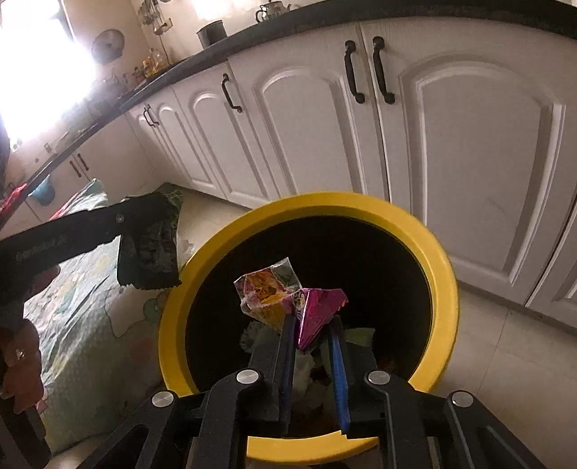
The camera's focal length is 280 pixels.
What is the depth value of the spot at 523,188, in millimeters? approx. 340 mm
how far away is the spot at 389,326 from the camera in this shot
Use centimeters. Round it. approx. 34 cm
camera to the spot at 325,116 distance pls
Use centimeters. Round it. approx. 56 cm
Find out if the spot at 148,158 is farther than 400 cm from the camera no
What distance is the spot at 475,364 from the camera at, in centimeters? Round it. approx. 50 cm
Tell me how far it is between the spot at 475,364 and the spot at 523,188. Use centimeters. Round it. approx. 43 cm
